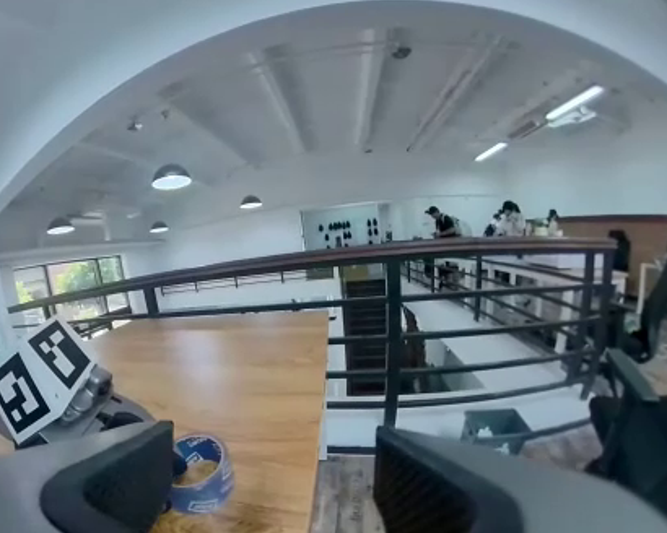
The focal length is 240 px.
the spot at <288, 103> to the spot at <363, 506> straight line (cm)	522.2
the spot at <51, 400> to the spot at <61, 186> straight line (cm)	616.6
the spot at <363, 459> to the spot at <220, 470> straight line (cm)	117.6
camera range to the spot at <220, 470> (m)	0.184
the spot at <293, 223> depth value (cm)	686.3
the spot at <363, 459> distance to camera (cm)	104.2
